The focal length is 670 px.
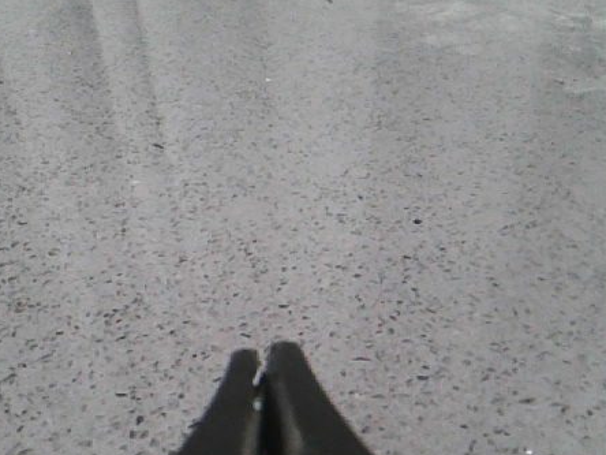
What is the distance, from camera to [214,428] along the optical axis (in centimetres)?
8.5

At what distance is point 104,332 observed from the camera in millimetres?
207

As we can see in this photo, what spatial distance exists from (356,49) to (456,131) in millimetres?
122

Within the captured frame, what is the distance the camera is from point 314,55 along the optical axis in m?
0.419

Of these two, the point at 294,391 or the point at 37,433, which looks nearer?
the point at 294,391

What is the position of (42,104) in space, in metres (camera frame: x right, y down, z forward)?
(-0.137, -0.065, 0.346)

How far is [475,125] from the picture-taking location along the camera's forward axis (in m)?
0.340

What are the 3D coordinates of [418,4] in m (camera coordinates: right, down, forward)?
(0.087, -0.168, 0.514)

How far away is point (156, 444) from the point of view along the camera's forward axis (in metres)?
0.174

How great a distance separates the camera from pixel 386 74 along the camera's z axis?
39.5 centimetres

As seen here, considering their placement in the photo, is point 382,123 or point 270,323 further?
point 382,123

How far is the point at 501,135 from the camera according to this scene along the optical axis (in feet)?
1.083

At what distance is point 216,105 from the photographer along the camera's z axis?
35.2cm

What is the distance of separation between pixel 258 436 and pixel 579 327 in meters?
0.162

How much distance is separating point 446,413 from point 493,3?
0.409 m

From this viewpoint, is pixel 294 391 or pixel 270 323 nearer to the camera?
pixel 294 391

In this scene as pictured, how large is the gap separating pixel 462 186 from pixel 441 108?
81 mm

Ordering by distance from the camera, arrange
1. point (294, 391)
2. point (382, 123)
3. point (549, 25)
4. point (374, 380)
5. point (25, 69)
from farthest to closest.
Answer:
point (549, 25) → point (25, 69) → point (382, 123) → point (374, 380) → point (294, 391)

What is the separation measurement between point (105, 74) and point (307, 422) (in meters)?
0.340

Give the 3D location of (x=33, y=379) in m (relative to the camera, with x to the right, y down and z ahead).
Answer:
(-0.077, 0.043, 0.190)

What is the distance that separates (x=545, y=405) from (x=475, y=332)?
0.031 metres

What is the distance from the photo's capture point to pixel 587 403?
193mm

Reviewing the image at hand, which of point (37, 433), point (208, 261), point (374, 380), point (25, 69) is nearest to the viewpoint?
point (37, 433)
